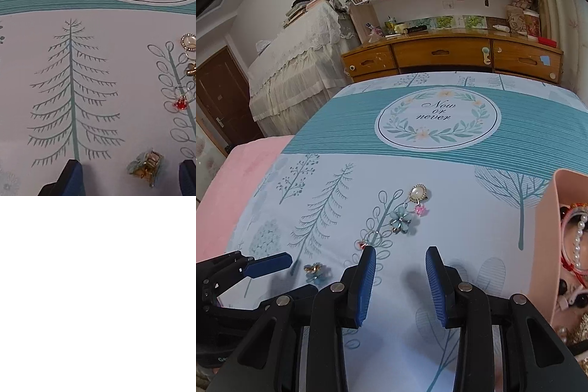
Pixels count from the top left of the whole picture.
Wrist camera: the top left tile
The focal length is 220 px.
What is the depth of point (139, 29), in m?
0.20
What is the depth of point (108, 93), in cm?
15.7
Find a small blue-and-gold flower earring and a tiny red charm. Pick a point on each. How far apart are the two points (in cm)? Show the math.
Small blue-and-gold flower earring: at (146, 164), depth ~ 13.1 cm
Tiny red charm: at (180, 103), depth ~ 16.2 cm
Difference in the image plane ~ 4.7 cm
Depth difference = 16.2 - 13.1 = 3.1 cm
Total distance = sqrt(difference in the image plane**2 + depth difference**2) = sqrt(4.7**2 + 3.1**2) = 5.6 cm
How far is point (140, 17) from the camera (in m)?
0.21
